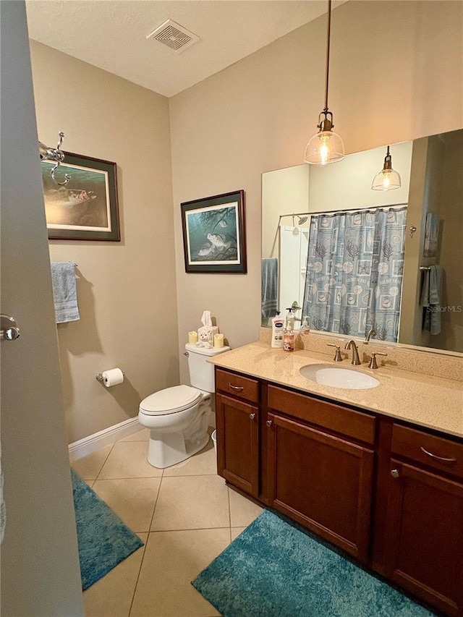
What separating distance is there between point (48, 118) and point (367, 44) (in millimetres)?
1881

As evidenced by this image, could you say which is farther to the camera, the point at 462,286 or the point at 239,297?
the point at 239,297

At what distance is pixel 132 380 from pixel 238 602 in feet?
5.47

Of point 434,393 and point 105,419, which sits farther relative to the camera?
point 105,419

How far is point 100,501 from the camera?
1867 mm

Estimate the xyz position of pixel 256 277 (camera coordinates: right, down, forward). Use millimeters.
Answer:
(178, -221, 2242)

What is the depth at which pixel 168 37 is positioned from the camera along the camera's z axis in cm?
185

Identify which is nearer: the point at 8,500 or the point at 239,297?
the point at 8,500

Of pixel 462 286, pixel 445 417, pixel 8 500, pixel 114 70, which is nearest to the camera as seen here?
pixel 8 500

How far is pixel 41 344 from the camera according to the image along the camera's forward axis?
0.87 metres

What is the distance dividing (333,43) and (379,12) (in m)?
0.24

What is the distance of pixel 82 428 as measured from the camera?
231cm

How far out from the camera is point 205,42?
191 centimetres

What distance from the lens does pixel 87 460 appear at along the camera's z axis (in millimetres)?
2287

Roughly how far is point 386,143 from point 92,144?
73.7 inches

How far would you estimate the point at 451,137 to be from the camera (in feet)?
4.61

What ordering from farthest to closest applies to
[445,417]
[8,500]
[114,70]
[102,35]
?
[114,70]
[102,35]
[445,417]
[8,500]

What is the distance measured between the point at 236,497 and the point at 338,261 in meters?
1.53

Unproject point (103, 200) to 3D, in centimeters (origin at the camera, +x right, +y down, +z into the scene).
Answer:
(-92, -78, 227)

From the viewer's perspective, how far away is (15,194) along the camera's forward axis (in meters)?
0.79

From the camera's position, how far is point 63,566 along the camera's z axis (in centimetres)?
101

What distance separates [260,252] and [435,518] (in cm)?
166

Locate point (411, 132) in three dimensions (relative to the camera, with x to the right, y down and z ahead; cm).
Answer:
(87, -86, 153)
